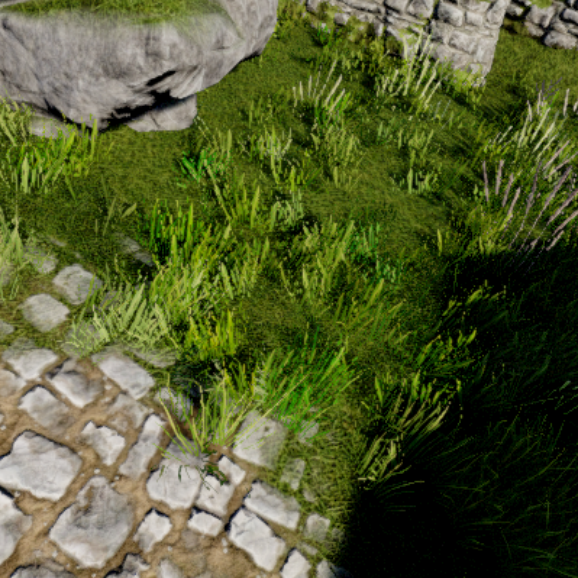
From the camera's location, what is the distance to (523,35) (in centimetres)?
893

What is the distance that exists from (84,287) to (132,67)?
221cm

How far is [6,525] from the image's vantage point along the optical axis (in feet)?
8.67

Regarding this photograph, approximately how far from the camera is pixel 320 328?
4.16 meters

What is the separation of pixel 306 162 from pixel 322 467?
384 centimetres

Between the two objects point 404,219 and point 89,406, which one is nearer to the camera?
point 89,406

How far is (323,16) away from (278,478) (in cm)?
909

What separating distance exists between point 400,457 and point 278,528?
41.6 inches

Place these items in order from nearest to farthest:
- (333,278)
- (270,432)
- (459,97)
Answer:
(270,432)
(333,278)
(459,97)

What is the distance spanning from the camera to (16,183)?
13.8 ft

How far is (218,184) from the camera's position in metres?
5.28

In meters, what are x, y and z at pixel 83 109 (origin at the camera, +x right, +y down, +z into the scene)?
(-2.10, -1.85, 4.64)

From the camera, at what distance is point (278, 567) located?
2.89 metres

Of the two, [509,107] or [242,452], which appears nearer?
[242,452]

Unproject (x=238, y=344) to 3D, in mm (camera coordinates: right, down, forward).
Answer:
(-398, 421, 3755)

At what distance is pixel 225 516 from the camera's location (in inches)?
117

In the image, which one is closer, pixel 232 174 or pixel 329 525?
pixel 329 525

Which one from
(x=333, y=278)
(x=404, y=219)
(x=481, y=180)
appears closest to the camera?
(x=333, y=278)

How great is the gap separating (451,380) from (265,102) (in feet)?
14.8

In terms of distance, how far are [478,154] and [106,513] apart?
6104 mm

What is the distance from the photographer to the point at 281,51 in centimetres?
809

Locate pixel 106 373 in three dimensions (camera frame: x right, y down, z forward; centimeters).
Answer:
(-126, 57, 330)

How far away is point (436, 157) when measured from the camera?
6.75 m
